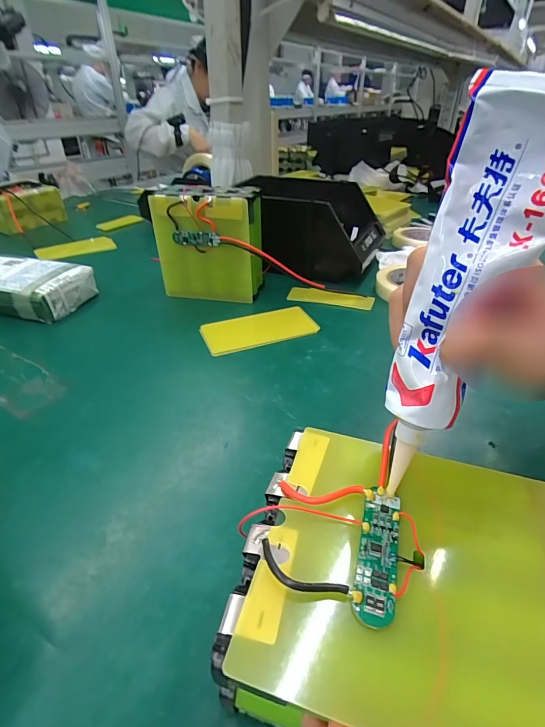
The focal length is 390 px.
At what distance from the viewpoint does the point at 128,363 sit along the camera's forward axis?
17.40 inches

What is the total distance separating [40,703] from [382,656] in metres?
0.176

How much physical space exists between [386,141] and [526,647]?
2.018 m

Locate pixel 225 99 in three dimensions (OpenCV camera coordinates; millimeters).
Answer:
(-75, -420, 613)

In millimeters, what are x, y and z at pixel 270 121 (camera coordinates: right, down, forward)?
(-4, -465, 741)

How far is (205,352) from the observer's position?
0.455m

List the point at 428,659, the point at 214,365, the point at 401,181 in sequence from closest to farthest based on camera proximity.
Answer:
the point at 428,659
the point at 214,365
the point at 401,181

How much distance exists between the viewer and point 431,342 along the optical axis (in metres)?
0.167

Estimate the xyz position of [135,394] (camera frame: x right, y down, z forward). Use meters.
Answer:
(-0.139, 0.031, 0.393)

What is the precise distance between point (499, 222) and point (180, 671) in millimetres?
263

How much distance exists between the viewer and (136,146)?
1403mm

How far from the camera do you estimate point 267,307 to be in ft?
1.769

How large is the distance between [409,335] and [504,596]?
0.122m

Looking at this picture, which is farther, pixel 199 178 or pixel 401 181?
pixel 401 181

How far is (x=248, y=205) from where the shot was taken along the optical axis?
48.1cm

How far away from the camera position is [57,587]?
24.0 cm

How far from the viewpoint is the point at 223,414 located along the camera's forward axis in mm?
365

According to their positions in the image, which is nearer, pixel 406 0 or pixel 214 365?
pixel 214 365

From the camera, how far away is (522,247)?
5.65 inches

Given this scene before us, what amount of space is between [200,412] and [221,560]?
0.145m

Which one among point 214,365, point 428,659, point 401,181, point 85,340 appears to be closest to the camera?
point 428,659

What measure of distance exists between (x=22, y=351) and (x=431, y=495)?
1.509 ft

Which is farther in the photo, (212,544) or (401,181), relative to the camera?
(401,181)
